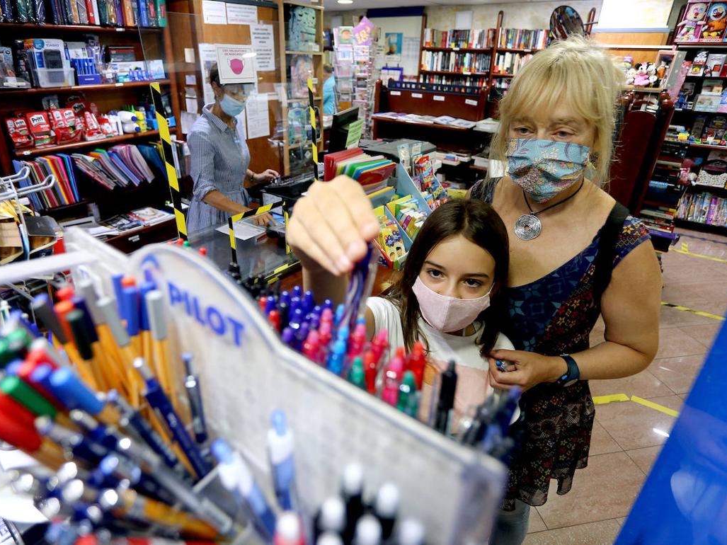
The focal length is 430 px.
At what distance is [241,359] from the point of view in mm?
469

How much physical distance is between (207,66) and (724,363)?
9.60ft

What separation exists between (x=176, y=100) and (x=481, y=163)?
2.83 m

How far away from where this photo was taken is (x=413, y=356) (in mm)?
492

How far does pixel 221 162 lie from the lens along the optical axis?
2.60 meters

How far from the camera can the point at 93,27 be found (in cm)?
312

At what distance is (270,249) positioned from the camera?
2.23 meters

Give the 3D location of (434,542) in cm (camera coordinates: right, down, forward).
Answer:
(6, 23, 37)

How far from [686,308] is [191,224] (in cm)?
414

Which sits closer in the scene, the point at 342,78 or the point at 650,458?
the point at 650,458

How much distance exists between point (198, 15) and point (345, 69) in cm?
363

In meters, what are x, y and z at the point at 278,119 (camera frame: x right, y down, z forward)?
(-0.68, -1.21, 3.40)

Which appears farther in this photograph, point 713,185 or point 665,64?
point 713,185

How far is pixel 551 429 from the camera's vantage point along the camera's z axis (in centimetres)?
132

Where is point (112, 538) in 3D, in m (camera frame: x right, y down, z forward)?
(-0.24, 0.25, 0.40)

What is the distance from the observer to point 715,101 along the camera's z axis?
5240 millimetres

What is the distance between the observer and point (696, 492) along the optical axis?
3.16 feet

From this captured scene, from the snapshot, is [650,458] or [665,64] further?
[665,64]

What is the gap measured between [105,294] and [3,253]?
2.30ft

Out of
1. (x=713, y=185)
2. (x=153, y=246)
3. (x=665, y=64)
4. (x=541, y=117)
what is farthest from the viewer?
(x=713, y=185)

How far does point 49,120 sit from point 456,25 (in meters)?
7.89

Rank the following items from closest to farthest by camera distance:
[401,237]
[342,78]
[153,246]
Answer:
[153,246], [401,237], [342,78]

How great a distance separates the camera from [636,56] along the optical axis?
5.03 meters
